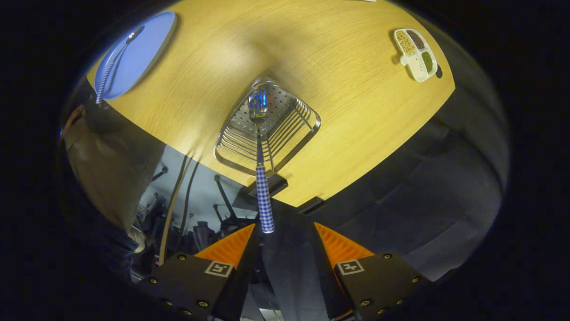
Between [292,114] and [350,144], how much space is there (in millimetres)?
151

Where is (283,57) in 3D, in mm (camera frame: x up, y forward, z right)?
(176, 181, -2)

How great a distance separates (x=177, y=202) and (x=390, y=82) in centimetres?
148.0

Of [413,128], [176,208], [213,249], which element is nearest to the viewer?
[213,249]

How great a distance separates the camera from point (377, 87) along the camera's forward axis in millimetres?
228

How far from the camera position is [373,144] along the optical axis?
32.8 cm

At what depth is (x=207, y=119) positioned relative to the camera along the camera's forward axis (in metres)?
0.230

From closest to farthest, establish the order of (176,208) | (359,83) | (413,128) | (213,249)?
(213,249), (359,83), (413,128), (176,208)

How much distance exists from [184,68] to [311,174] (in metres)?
0.360

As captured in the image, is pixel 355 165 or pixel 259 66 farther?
pixel 355 165

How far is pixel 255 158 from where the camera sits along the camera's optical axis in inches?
12.16

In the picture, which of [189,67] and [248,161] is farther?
[248,161]

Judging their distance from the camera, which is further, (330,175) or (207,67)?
(330,175)

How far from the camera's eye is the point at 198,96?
0.649ft

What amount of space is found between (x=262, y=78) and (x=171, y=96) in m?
0.155

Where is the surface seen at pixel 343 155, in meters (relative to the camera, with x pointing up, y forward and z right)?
(0.014, 0.337, 0.134)

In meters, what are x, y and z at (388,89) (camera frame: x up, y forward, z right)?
(0.167, 0.230, 0.208)

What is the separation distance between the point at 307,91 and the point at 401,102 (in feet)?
0.747

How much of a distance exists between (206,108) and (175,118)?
0.064 m

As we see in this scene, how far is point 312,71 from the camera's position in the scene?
0.666 feet

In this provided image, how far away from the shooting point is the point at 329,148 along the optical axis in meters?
0.315

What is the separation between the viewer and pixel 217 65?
0.171 m

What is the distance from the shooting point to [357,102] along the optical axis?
249 millimetres
